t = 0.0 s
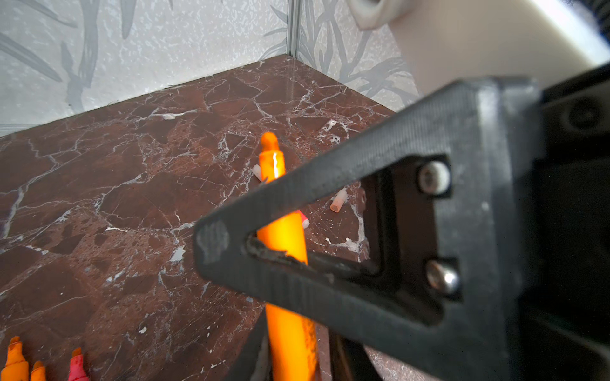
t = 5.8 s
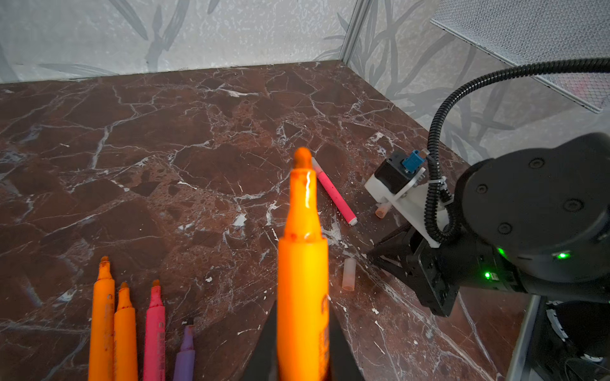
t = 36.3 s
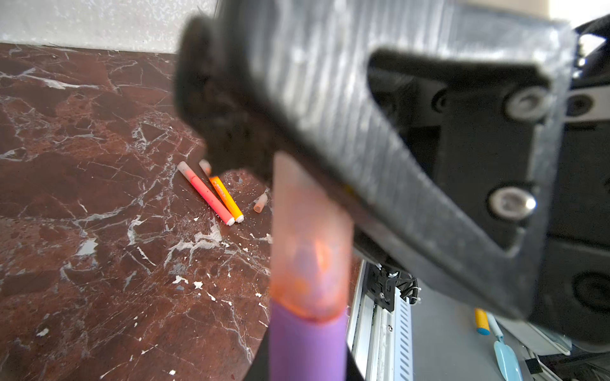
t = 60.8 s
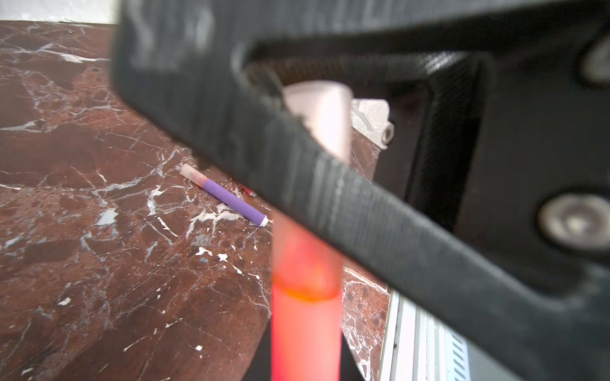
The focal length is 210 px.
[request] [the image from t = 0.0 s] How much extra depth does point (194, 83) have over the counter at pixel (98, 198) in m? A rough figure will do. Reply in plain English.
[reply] 0.22 m.
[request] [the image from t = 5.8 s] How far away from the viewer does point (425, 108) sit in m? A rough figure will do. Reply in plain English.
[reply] Maybe 0.65 m.
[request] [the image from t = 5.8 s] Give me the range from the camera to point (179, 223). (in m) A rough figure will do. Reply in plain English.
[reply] 0.27 m or so.
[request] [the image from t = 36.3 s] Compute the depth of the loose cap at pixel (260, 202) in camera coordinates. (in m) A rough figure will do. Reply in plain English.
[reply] Its depth is about 0.41 m.
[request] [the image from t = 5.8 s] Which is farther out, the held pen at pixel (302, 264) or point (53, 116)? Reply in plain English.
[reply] Point (53, 116) is further.
